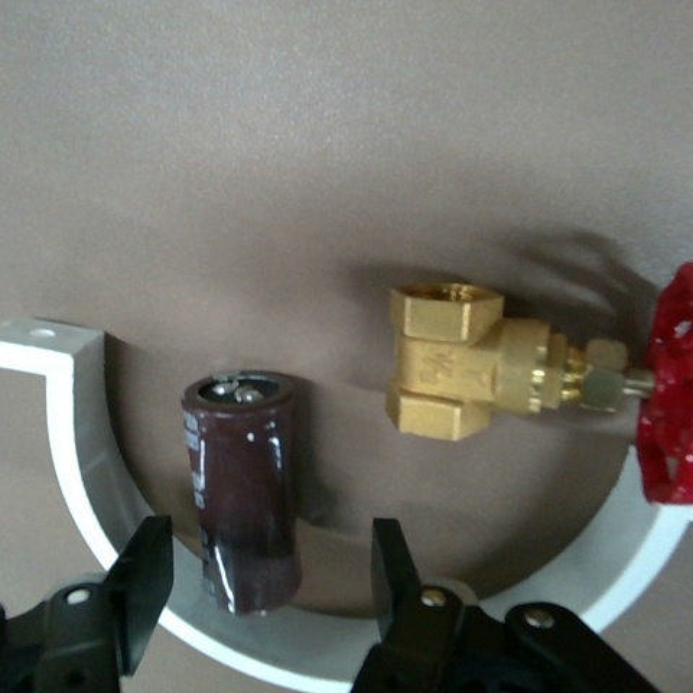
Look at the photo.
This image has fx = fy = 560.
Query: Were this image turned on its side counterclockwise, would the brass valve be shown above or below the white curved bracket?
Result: Above
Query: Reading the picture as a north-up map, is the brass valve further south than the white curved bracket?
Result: No
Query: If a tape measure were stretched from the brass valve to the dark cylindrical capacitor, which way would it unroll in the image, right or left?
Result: Left
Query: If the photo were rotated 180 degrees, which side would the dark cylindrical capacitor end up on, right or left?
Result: Right
